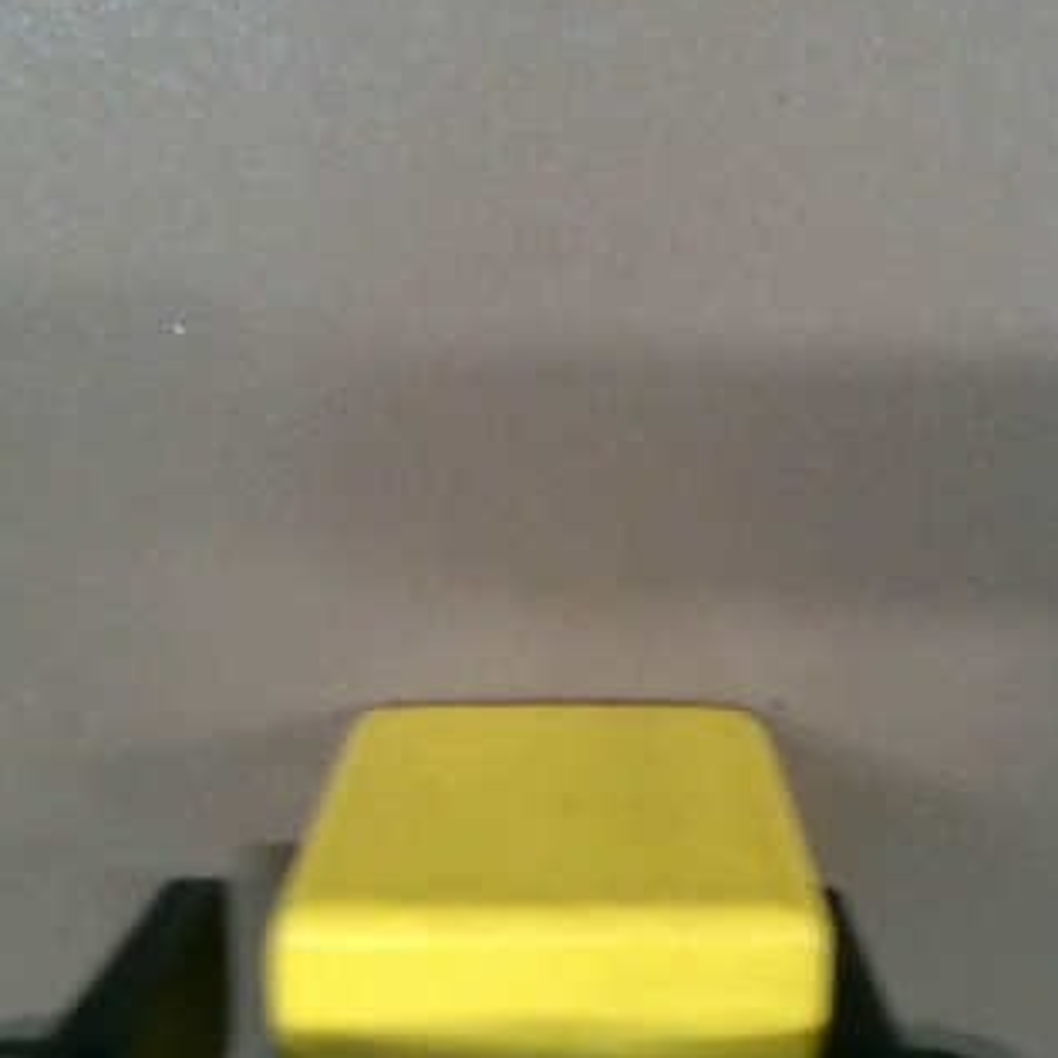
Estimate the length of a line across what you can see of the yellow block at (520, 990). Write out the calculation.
True span ~ 5.0 cm
Endpoints: (267, 990), (830, 990)
Span in pixels = 830 - 267 = 563 px
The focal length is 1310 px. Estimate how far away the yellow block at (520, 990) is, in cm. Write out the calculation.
Depth = focal length * true span / span in pixels = 1310 * 5.0 / 563 = 11.6 cm
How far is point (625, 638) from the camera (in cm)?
16.1
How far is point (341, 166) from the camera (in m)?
0.15
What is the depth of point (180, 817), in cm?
16.7
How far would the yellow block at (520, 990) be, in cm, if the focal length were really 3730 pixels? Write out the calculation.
Depth = focal length * true span / span in pixels = 3730 * 5.0 / 563 = 33.1 cm
